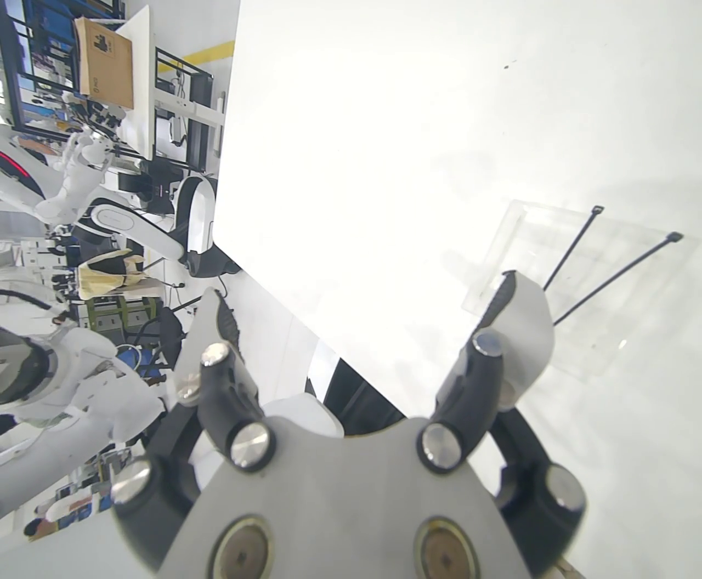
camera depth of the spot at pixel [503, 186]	9in
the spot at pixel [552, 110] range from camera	8in
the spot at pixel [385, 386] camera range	13in
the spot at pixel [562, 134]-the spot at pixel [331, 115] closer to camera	the spot at pixel [562, 134]
